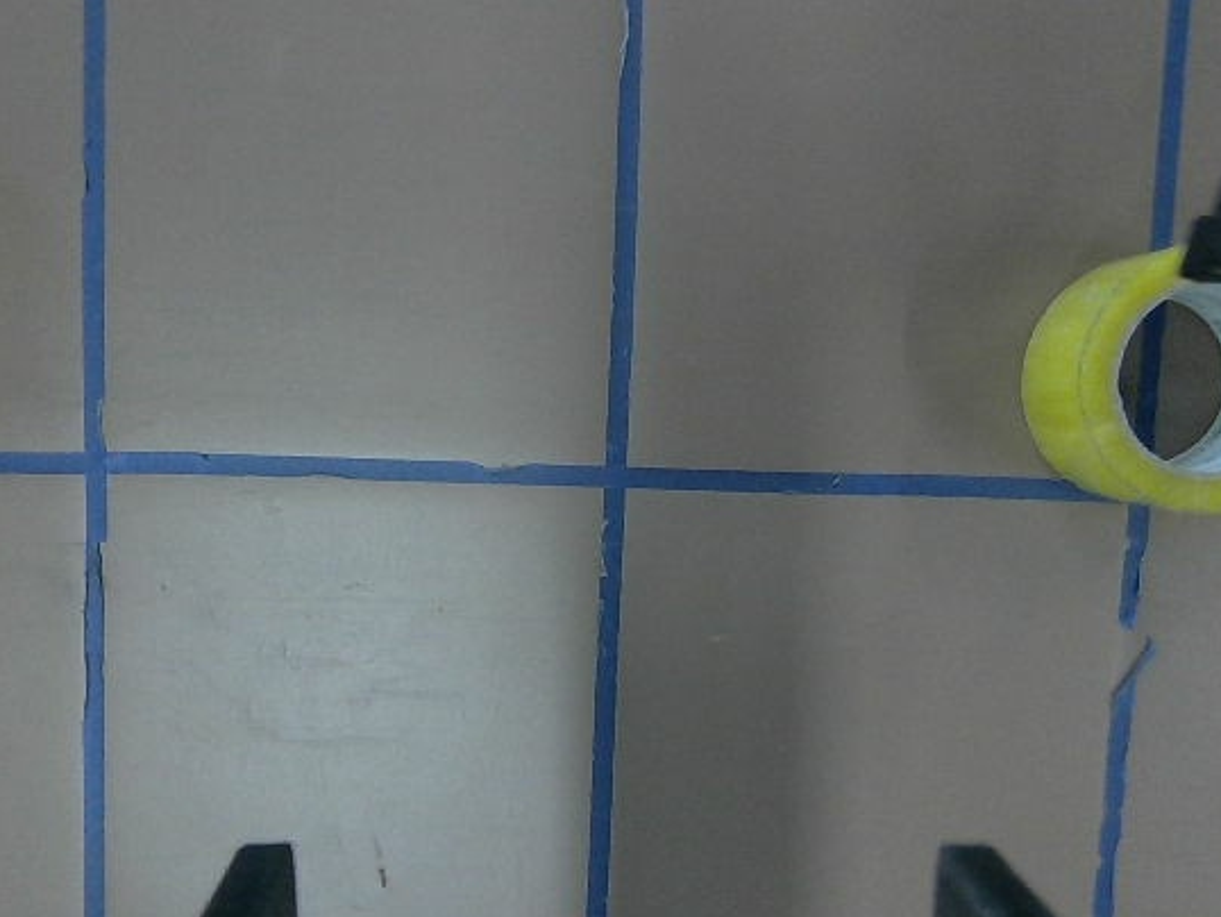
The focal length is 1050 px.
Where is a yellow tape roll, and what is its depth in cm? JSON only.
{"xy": [1088, 441], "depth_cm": 44.2}
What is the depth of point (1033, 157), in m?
0.474
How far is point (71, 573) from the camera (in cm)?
49.4
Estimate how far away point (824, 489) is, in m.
0.487
